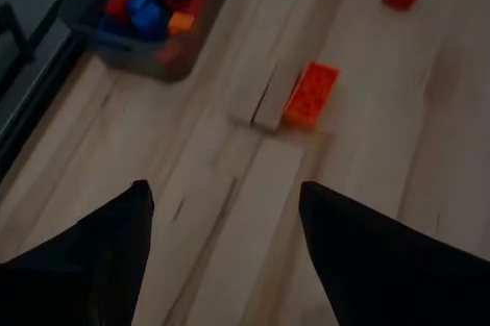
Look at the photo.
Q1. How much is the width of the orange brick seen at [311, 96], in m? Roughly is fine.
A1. About 0.03 meters.

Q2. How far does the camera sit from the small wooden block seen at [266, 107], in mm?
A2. 347 millimeters from the camera.

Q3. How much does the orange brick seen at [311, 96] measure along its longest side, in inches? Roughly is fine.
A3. around 3 inches

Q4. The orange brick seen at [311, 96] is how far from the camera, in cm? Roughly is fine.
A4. Maybe 33 centimeters.

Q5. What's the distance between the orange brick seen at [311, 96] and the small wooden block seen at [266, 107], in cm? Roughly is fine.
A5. I get 5 centimeters.

